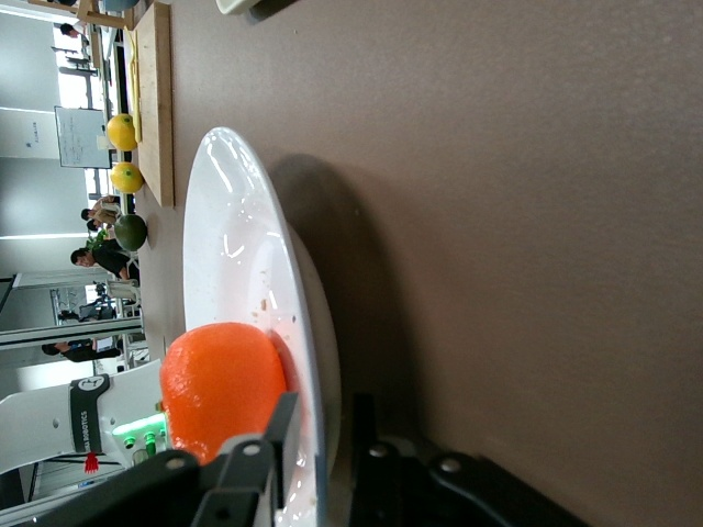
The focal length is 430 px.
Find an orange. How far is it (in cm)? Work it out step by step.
Pixel: (223, 381)
Edges: (162, 404), (283, 377)
Apparent span = sqrt((283 - 162)**2 + (404 - 377)**2) = 124 px
Actual span ~ 5.5 cm
Depth = focal length * actual span / apparent span = 430 * 5.5 / 124 = 19.1 cm
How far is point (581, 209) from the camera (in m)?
0.082
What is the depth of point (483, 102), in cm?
10.1
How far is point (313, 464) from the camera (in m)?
0.109
